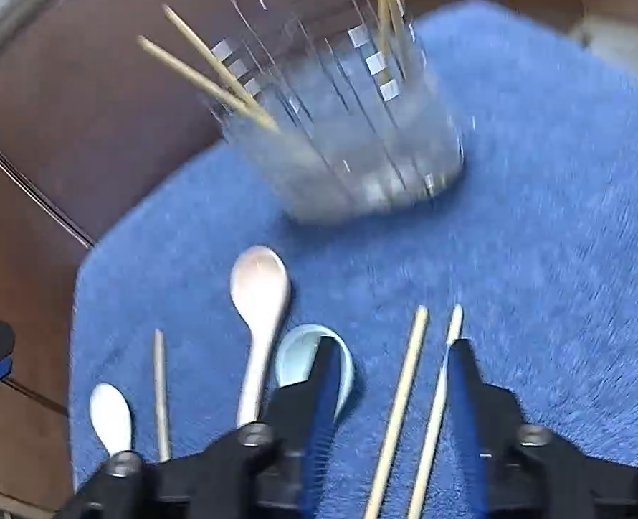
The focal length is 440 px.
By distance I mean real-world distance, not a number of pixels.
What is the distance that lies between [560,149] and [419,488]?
0.777ft

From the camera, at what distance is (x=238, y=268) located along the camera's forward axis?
0.321 m

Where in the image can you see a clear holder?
(353,129)

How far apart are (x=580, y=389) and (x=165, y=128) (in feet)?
1.707

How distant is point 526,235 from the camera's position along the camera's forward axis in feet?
0.807

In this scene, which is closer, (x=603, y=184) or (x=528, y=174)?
(x=603, y=184)

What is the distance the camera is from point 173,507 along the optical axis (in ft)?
0.237

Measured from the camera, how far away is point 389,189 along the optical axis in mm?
288

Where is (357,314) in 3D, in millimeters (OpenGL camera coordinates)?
(24, -35, -279)

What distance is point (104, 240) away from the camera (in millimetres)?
526

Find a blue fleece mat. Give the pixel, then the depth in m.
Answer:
(635, 251), 0.202 m

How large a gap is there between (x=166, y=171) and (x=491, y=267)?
444 millimetres

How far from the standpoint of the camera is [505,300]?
232 mm

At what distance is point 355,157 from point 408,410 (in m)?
0.153

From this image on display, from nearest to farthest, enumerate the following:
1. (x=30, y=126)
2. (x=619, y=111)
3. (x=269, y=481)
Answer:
(x=269, y=481)
(x=619, y=111)
(x=30, y=126)

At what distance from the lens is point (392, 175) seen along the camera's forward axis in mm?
278

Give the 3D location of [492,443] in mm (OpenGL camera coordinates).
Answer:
(32, -36, -76)

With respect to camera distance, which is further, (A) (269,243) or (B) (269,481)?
(A) (269,243)

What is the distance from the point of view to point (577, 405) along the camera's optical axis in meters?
0.181
